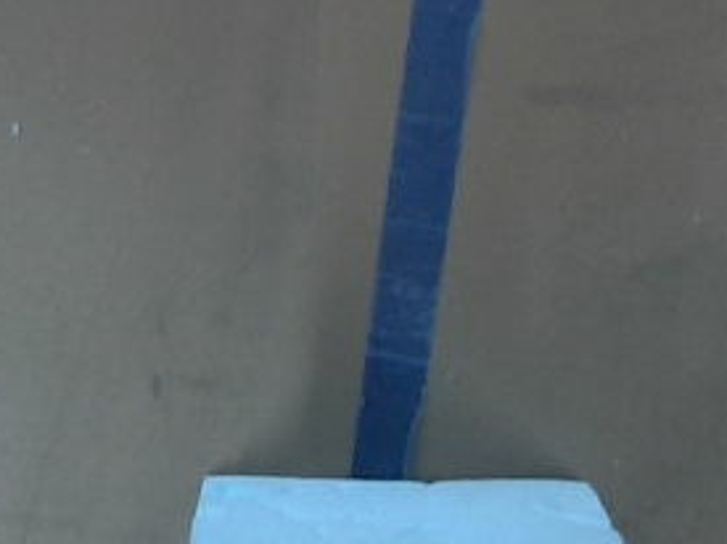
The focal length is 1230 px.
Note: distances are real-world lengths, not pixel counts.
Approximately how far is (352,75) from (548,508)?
0.227ft

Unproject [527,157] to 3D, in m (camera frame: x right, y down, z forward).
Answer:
(0.025, -0.017, 0.185)

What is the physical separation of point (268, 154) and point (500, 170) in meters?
0.04

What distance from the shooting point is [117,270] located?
7.34 inches

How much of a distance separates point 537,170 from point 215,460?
67 millimetres

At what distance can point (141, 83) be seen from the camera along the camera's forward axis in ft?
0.59

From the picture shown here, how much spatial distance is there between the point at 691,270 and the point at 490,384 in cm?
3.5

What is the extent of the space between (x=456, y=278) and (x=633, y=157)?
32 millimetres

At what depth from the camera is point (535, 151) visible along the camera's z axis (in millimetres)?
185

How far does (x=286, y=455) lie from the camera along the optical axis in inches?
7.60

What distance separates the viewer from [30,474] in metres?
0.19

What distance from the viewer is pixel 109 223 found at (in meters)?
0.18

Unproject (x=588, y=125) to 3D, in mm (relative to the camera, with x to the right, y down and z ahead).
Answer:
(33, -22, 184)

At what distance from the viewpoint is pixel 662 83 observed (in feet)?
0.60

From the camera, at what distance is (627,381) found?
192 mm

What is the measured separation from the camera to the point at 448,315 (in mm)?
189

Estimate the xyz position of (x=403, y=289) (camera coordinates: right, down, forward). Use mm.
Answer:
(6, 3, 188)
